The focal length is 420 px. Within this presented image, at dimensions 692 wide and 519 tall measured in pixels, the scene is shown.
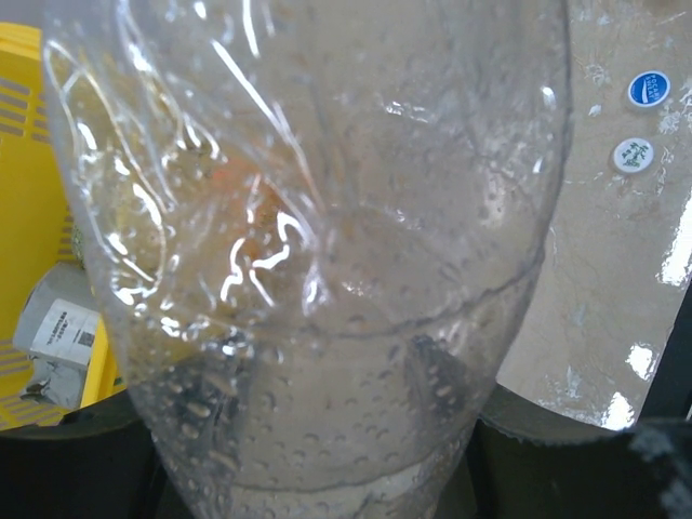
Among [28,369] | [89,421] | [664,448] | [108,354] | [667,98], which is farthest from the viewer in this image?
[28,369]

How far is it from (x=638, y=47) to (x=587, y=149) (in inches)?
3.56

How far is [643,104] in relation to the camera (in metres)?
0.348

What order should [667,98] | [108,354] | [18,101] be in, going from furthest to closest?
[18,101] → [667,98] → [108,354]

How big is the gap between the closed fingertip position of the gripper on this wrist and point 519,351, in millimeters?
309

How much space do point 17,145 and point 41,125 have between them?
34mm

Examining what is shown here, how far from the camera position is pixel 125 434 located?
64 millimetres

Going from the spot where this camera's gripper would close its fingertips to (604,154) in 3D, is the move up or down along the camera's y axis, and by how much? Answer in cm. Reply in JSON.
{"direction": "up", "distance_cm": 12.0}

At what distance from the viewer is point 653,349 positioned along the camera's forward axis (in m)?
0.354

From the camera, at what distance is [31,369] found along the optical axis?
56.3 centimetres

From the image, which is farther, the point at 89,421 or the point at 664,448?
the point at 89,421

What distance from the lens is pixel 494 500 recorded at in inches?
2.38

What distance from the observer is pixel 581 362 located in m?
0.378

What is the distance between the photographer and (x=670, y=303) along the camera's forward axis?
348 millimetres

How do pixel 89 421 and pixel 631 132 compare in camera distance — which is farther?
pixel 631 132

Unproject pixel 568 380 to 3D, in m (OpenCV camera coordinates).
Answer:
(0.197, 0.107, 0.383)

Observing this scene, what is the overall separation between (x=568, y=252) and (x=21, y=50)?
1.645ft

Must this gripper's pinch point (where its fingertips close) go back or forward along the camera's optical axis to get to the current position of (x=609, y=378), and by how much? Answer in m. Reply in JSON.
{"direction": "forward", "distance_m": 0.220}

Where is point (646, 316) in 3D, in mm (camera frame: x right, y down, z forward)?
(250, 45, 356)

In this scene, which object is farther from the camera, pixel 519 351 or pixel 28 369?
pixel 28 369

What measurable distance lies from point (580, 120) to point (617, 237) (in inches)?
4.29

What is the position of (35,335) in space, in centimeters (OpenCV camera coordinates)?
(-33.8, 7.7, 44.3)

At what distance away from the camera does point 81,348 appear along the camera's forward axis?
456 millimetres

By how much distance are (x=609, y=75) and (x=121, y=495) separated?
443mm

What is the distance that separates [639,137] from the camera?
35.4 centimetres

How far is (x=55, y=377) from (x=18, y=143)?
0.281m

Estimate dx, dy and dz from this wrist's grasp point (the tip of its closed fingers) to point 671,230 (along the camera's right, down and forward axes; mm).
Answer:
(273, -51, 198)
